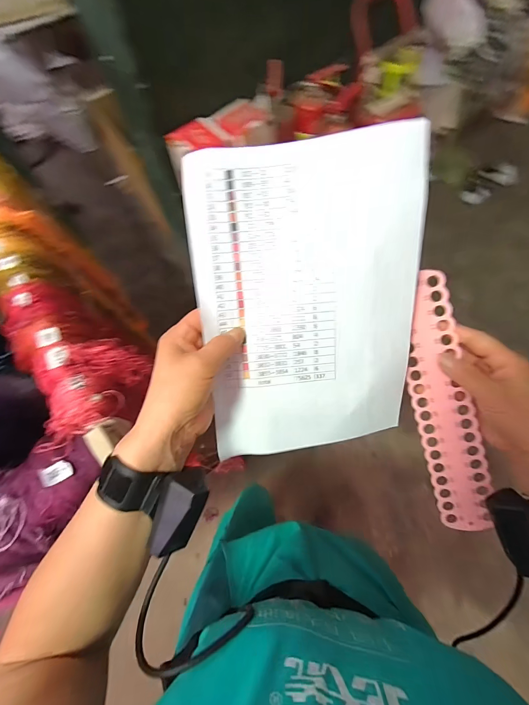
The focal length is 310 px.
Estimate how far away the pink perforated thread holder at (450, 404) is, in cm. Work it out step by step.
Opposite edges: (420, 270), (480, 531)
Actual size ≈ 29.6 cm
Size in the image = √((480 - 420)² + (531 - 270)²) = 268 px
Depth = focal length · actual size / size in the image = 310 · 29.6 / 268 = 34.2 cm
